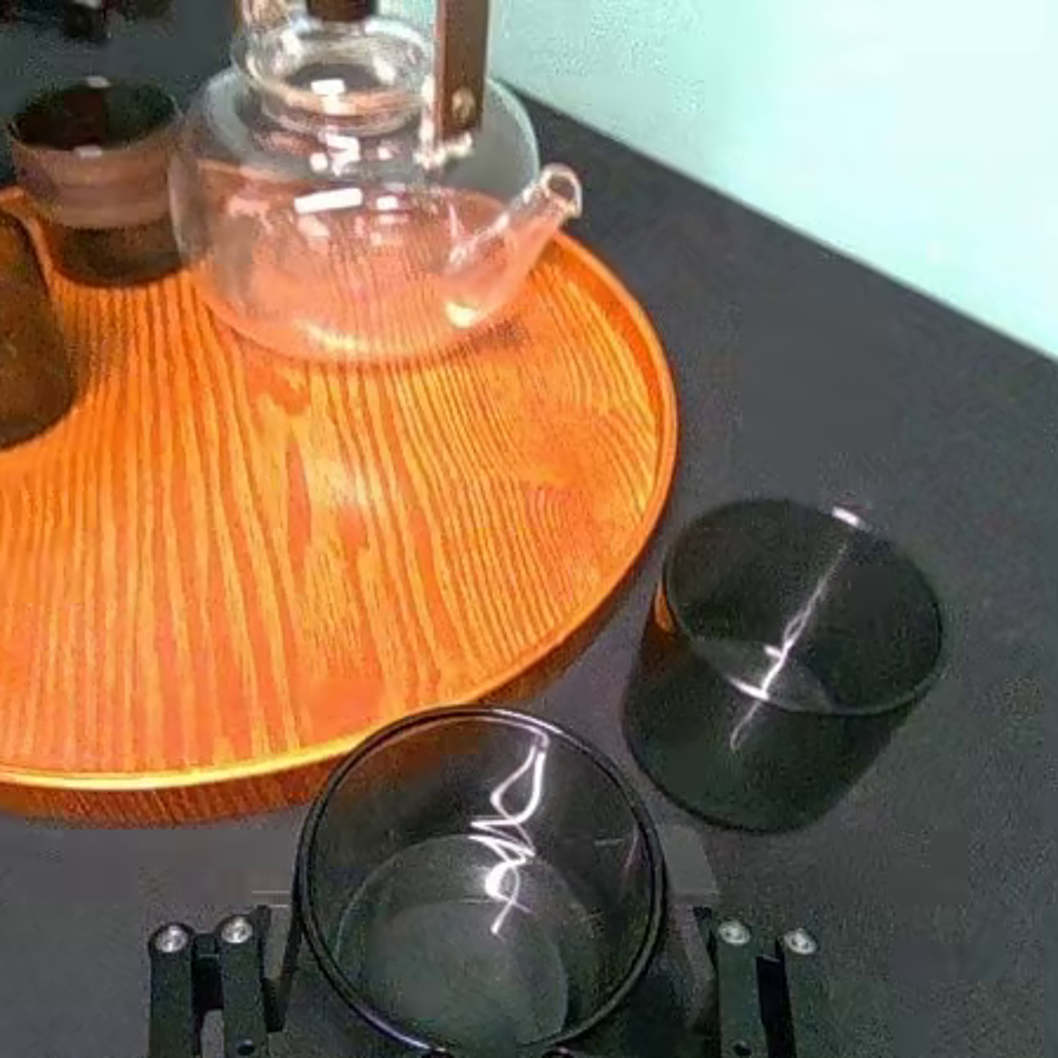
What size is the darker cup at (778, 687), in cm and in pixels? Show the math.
Real span ≈ 8.4 cm
Edges: (736, 825), (834, 512)
Apparent span = √((834 - 736)² + (825 - 512)²) = 328 px
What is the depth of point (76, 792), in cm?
22.3
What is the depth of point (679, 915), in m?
0.162
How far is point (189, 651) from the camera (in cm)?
26.7
